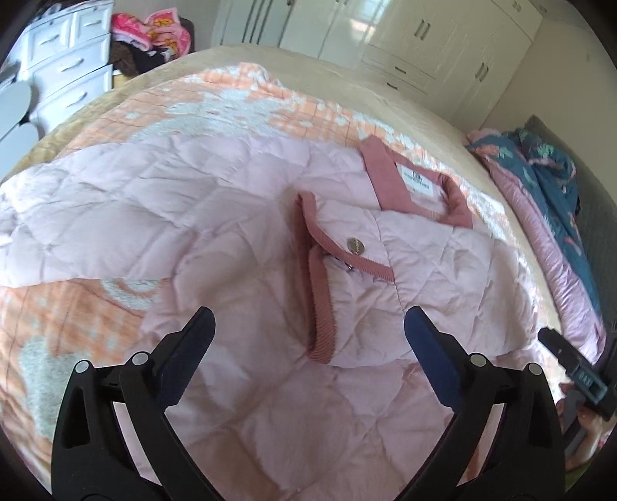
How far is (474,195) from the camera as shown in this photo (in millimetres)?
541

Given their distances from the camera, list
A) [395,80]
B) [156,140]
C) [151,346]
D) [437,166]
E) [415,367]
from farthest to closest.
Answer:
[395,80]
[437,166]
[156,140]
[415,367]
[151,346]

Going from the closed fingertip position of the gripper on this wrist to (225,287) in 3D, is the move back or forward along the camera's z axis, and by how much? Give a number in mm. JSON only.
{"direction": "forward", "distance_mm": 25}

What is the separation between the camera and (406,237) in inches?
8.61

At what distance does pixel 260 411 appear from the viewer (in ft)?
0.382

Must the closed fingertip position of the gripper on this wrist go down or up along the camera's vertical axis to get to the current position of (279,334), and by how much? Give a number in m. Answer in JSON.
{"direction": "down", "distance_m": 0.025}

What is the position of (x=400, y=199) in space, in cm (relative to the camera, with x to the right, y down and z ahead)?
(12.2, -6.1, 29.5)

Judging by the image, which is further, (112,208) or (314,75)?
(314,75)

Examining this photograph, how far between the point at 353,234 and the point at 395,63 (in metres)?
2.502

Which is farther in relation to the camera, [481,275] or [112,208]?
[481,275]

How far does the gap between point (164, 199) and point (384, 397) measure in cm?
23.1

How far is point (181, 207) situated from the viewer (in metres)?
0.166

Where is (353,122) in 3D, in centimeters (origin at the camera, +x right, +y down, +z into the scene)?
(9.8, -27.0, 46.6)

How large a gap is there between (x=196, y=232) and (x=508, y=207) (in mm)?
1079

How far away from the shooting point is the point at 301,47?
1713 mm

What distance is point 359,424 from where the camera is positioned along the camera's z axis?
12.8 cm

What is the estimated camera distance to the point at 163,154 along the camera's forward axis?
0.196 meters

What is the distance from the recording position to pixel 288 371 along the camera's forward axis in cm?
14.0

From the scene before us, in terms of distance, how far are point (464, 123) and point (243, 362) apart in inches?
120.01

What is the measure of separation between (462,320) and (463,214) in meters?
0.233

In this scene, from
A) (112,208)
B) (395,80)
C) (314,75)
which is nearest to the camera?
(112,208)

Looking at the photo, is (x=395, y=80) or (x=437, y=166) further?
(x=395, y=80)

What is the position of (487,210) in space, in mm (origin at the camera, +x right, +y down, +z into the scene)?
(497, -98, 519)

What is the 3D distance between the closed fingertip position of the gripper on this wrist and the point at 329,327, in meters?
0.024

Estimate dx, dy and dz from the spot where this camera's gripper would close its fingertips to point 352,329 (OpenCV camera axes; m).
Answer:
(0.029, 0.020, 0.016)

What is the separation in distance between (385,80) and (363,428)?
263.4cm

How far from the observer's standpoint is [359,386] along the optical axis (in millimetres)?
147
